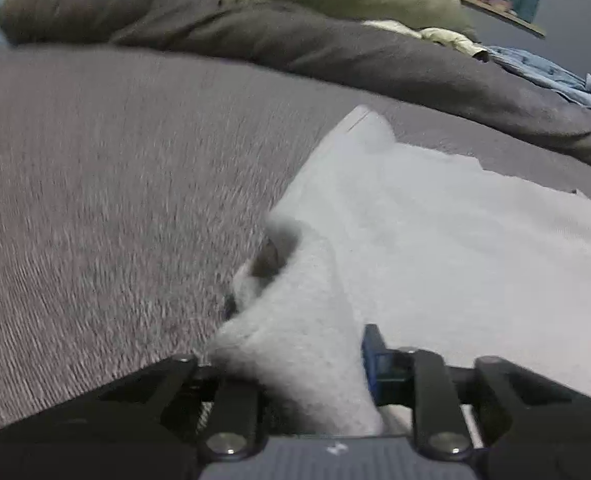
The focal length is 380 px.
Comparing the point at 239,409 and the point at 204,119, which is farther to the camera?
the point at 204,119

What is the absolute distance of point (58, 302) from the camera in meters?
0.186

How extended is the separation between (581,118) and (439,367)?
2.912ft

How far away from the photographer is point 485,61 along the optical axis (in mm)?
911

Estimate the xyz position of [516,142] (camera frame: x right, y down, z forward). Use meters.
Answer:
(0.415, -0.188, 0.624)

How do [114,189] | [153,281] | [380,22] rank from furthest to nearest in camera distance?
1. [380,22]
2. [114,189]
3. [153,281]

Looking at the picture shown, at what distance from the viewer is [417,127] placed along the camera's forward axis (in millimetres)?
553

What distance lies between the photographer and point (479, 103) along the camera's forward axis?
0.657 m

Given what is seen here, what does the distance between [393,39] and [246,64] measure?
0.295 m

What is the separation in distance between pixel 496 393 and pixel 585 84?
4.358 feet

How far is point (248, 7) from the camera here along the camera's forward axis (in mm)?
684

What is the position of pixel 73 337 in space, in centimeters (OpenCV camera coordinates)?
(-11.7, 5.0, 17.1)

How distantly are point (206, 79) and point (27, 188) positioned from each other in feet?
1.264

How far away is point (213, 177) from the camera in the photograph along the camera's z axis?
12.66 inches

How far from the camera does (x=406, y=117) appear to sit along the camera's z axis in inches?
23.21

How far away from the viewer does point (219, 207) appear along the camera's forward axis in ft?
0.942

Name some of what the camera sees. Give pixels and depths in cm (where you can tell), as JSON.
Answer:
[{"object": "white fleecy garment", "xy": [480, 249]}, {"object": "rumpled dark grey duvet", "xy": [328, 45], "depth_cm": 66.4}, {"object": "grey ribbed knit blanket", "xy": [89, 208], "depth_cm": 25.8}]

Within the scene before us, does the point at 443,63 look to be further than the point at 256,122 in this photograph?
Yes
